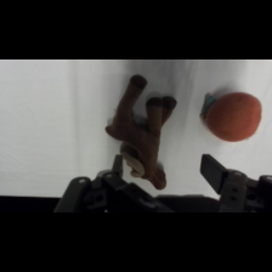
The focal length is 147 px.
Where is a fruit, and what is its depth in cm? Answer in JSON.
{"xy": [233, 116], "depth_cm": 24.5}
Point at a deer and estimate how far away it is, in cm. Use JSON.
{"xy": [140, 135], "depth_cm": 28.6}
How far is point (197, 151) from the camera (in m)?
0.35
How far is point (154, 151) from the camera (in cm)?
29.0
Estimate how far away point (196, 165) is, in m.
0.36
